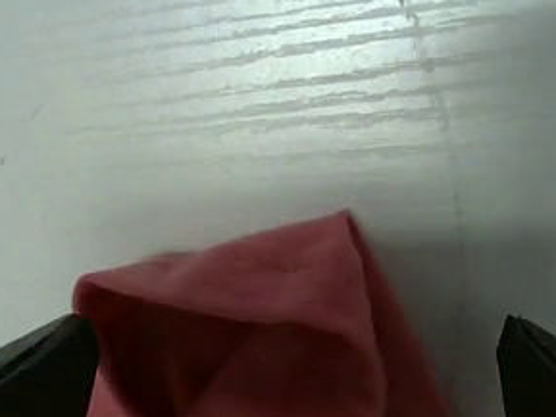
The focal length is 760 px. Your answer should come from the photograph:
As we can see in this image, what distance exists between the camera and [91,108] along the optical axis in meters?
0.17

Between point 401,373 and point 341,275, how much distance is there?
25mm

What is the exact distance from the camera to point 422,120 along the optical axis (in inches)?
5.80

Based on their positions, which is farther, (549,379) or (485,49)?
(485,49)

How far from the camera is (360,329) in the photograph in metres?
0.14

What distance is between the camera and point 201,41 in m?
0.16

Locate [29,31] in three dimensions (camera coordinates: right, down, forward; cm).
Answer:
(-5.3, -3.8, 16.8)

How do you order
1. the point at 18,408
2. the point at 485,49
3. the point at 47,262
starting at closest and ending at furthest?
the point at 18,408, the point at 485,49, the point at 47,262

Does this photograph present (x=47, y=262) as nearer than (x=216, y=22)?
No

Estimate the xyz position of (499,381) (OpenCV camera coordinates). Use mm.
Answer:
(45, 35, 149)

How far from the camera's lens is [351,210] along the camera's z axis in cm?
15.3

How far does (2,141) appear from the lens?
0.572ft

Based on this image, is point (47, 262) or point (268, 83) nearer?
point (268, 83)

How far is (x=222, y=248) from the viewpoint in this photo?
0.509 ft

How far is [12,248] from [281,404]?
0.07 m

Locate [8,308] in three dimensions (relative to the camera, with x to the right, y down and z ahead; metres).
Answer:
(-0.064, 0.024, 0.182)

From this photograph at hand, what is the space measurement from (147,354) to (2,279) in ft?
0.15

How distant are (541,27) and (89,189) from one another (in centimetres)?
10.0

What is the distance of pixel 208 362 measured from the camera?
0.520ft

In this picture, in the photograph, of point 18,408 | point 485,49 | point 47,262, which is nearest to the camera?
point 18,408

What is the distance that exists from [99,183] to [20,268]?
3.0cm

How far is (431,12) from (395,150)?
2.7 cm

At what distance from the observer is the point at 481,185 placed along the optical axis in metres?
0.15
